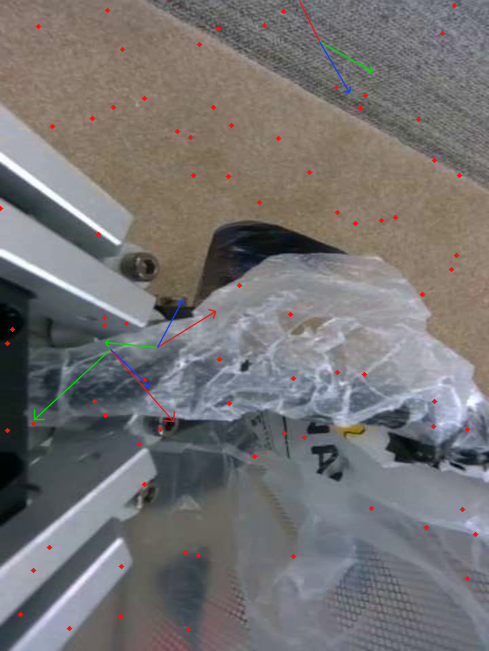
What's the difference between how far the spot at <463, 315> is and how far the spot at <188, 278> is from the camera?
approximately 4.4 in

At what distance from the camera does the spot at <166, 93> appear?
approximately 14.5 in

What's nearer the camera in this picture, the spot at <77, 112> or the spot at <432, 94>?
the spot at <77, 112>

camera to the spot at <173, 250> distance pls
approximately 15.7 in

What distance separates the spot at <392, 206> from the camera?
approximately 18.0 in

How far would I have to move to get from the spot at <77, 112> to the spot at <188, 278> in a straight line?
approximately 7.7 in

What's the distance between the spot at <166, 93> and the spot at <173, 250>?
approximately 6.8 in

